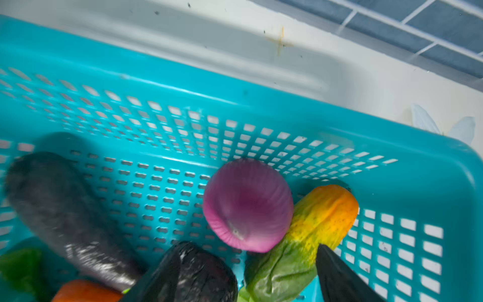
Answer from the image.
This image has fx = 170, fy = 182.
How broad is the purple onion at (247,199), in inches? Looks like 2.6 in.
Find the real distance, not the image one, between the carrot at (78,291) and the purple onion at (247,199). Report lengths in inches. Around 5.8 in, point to point.
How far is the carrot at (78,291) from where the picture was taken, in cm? 13.1 cm from the camera.
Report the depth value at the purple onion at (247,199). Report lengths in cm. Estimated at 11.9 cm.
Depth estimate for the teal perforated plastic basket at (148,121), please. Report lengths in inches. Estimated at 4.3 in.
